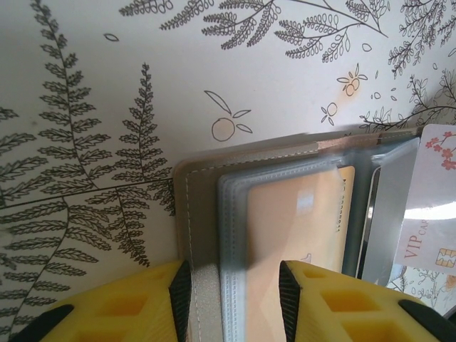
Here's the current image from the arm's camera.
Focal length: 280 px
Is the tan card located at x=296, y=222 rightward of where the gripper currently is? yes
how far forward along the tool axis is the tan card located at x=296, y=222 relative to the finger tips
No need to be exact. Approximately 0.02 metres.
